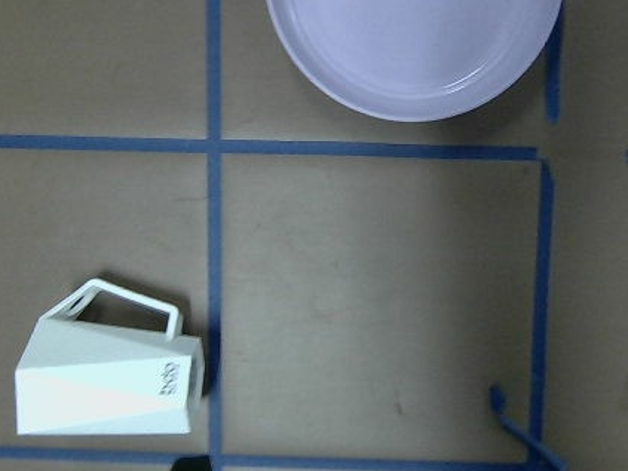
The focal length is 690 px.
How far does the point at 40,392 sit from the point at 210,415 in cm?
12.5

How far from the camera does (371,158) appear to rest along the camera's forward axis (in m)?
0.49

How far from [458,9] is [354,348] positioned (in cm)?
25.6

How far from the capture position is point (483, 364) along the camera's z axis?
19.91 inches

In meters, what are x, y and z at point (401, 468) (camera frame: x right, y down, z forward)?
(0.067, 0.177, 0.524)

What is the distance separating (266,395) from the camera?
0.53 m

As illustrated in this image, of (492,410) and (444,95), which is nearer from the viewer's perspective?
(444,95)

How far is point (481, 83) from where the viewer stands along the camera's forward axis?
464 mm

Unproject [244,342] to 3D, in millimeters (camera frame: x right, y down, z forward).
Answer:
(-51, 79, 521)

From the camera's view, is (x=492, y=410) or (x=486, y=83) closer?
(x=486, y=83)

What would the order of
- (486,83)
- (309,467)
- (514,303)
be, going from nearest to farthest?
(486,83) → (514,303) → (309,467)

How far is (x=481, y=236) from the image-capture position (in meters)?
0.49

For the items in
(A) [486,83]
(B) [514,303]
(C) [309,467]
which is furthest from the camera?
(C) [309,467]

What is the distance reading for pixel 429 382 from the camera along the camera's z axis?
0.51 metres

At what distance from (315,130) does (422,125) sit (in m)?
0.08

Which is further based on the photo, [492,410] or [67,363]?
[492,410]

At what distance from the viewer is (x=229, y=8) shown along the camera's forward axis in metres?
0.49

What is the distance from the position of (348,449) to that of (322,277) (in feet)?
0.44

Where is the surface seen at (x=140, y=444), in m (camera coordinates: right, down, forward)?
(-0.131, 0.159, 0.541)

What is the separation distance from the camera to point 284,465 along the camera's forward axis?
0.53 metres

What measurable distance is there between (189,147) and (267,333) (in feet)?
0.48

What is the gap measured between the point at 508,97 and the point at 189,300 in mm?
276

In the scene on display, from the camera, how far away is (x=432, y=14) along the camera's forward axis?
469 millimetres
